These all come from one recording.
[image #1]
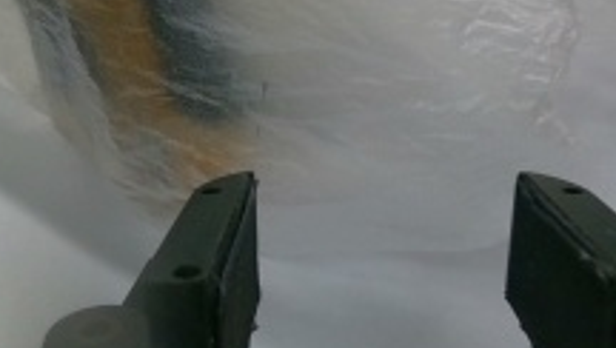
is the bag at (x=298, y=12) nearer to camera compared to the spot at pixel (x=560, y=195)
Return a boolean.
false
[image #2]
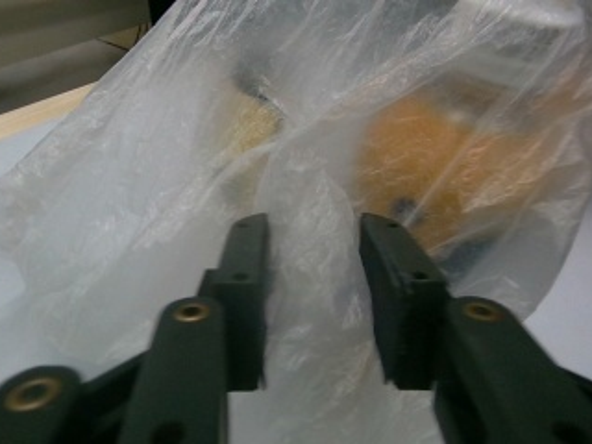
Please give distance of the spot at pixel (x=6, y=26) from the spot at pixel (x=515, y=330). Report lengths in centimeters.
171.5 cm
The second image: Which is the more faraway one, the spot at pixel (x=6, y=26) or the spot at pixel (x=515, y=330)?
the spot at pixel (x=6, y=26)
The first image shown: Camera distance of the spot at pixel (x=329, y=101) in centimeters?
16.9 cm
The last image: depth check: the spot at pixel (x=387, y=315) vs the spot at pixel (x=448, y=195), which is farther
the spot at pixel (x=448, y=195)
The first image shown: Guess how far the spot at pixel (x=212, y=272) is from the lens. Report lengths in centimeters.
7.4 cm
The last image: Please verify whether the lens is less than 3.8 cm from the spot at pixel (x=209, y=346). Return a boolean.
false
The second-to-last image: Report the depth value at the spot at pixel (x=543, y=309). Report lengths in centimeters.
8.8 cm
